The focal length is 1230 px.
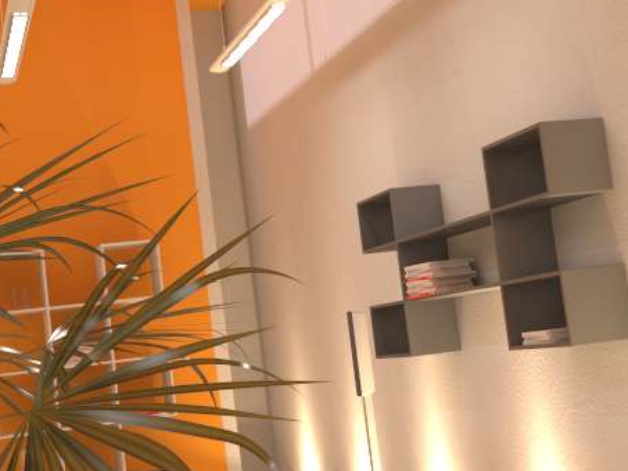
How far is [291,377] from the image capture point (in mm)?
8567

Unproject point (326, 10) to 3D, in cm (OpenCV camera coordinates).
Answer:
(7, -132, 716)

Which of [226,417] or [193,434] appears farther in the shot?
[226,417]

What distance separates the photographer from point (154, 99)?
29.2 ft

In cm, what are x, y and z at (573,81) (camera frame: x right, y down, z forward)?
(96, -57, 456)

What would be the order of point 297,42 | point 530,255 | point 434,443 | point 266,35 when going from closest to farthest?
point 530,255 → point 434,443 → point 297,42 → point 266,35

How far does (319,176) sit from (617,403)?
3.40 meters

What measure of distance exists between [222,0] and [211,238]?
6.23 ft

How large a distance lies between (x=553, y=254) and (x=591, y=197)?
0.36 m

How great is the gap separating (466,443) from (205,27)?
16.0ft

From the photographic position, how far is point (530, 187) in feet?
15.8

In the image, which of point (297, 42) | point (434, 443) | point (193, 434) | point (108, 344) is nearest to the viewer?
point (193, 434)

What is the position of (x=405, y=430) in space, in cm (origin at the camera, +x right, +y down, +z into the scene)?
(49, 103, 655)

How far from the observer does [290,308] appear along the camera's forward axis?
844cm

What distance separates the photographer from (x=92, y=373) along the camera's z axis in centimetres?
854

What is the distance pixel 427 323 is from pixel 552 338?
1374 mm

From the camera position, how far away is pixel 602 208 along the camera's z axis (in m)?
4.45

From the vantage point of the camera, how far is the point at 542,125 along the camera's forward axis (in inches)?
170

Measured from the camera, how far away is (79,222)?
28.3 feet

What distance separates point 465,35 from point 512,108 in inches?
20.9

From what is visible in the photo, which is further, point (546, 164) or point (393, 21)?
point (393, 21)

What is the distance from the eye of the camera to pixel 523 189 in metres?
4.80
